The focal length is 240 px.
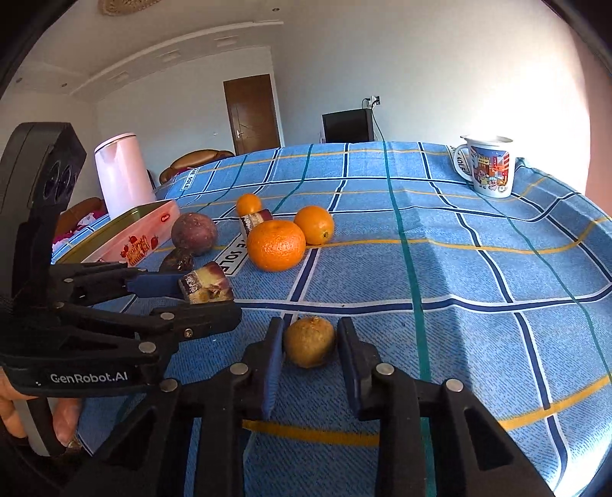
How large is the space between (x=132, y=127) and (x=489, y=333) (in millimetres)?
4984

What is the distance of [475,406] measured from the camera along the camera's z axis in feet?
0.162

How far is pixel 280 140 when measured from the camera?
4.160 meters

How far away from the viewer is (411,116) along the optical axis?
1189 millimetres

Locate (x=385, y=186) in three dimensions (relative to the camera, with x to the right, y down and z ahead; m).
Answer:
(0.120, -0.121, 0.343)

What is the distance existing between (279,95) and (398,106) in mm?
3215

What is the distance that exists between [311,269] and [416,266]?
3.18 inches

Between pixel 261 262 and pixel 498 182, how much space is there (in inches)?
14.72

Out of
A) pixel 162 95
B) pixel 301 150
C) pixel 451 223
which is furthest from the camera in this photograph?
pixel 162 95

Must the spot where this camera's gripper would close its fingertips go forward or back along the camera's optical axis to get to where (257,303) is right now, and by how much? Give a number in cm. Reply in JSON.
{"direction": "forward", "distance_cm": 2.9}

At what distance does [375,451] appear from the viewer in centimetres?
6.9

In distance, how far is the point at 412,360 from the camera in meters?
0.101

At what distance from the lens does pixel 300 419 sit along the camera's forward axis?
0.087 m

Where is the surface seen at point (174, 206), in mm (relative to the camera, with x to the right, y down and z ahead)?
(-193, -82, 291)

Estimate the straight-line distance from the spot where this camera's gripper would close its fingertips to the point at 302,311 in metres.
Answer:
0.018

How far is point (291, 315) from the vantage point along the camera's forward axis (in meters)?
0.144

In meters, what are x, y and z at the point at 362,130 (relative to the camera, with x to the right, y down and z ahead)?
(0.388, -0.964, 1.474)

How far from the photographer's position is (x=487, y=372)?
83mm

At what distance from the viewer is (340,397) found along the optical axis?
0.310 feet

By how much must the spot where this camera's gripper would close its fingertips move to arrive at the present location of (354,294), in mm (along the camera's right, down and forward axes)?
(28, -16, 21)

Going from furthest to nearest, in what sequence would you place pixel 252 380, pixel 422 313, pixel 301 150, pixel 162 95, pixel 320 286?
1. pixel 162 95
2. pixel 301 150
3. pixel 320 286
4. pixel 422 313
5. pixel 252 380

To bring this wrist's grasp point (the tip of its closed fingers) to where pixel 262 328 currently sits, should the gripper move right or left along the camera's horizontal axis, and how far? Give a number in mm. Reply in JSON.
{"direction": "left", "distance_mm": 30}

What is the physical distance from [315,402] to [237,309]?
0.069 meters

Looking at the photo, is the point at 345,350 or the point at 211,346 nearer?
the point at 345,350

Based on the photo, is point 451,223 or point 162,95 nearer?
point 451,223

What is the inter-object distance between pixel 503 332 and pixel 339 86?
2408mm

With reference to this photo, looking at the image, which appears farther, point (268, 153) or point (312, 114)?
point (312, 114)
